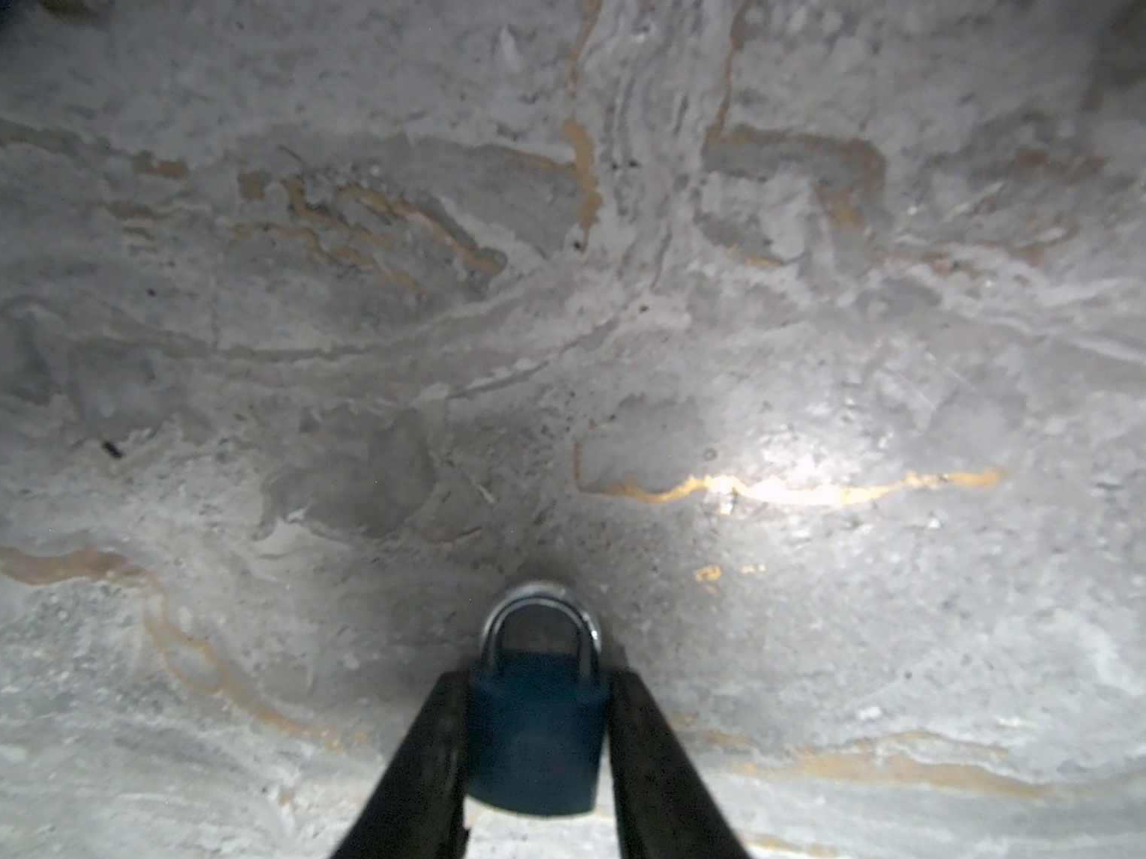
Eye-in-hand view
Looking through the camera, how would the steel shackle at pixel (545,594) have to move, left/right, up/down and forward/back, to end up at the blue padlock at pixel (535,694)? 0.1 inches left / 0.6 inches down / 0.2 inches back
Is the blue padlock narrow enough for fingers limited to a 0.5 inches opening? no
